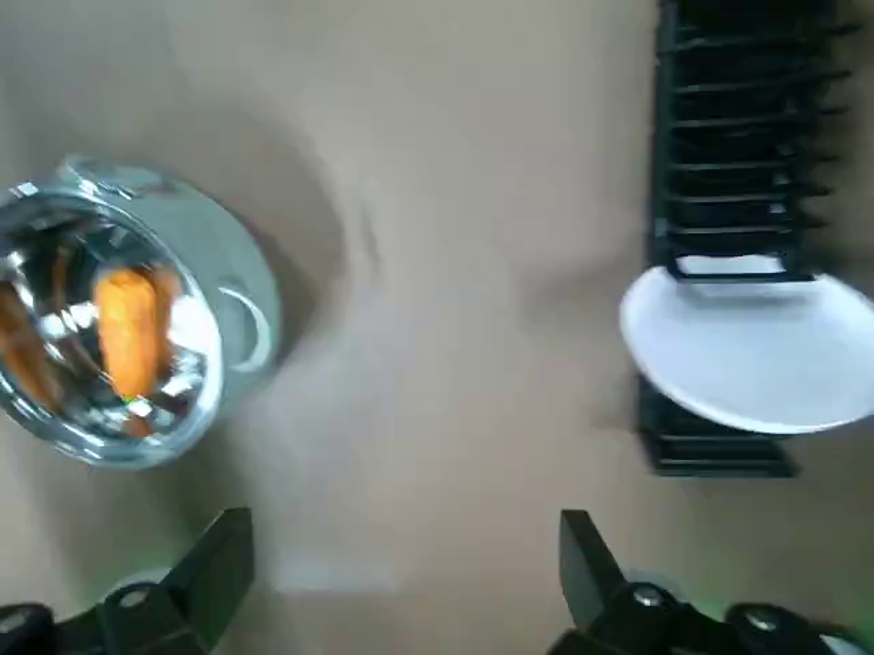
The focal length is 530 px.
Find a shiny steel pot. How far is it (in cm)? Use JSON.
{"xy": [146, 214], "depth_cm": 41.1}
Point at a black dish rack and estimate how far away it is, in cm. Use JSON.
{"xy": [747, 71], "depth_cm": 40.0}
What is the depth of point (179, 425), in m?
0.46
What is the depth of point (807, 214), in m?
0.42
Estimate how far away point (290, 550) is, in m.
0.65
